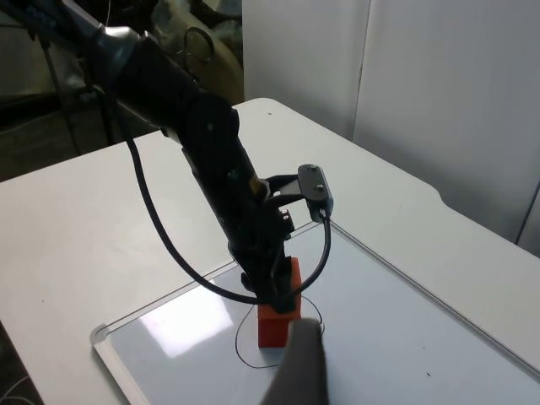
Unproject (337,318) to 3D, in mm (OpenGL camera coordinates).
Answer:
(88, -130, -660)

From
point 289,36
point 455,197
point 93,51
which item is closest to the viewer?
point 93,51

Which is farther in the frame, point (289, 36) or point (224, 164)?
point (289, 36)

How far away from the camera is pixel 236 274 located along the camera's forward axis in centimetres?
71.9

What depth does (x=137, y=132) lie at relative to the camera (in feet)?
7.905

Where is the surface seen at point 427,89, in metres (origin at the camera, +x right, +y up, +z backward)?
(0.278, 0.224, -0.910)

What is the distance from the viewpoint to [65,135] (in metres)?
2.418

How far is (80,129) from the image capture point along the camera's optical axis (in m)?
2.456

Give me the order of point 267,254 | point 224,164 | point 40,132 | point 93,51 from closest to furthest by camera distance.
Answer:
point 93,51 → point 224,164 → point 267,254 → point 40,132

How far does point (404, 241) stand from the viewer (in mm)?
794

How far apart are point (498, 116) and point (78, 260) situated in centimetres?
67.7

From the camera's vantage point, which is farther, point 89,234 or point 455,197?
point 455,197

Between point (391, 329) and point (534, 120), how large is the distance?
0.392 meters

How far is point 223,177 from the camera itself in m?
0.465

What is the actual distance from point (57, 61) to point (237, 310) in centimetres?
198.9

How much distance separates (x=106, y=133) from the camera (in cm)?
223.5

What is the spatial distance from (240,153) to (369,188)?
48.8 centimetres

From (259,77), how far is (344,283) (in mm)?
753

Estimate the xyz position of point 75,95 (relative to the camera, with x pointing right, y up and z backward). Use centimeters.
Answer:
(-89.7, 56.4, -240.2)

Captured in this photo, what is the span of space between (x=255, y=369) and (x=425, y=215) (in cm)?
41.4

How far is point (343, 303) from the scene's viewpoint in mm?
681

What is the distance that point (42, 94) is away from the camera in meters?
2.367

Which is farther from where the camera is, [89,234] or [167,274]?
[89,234]
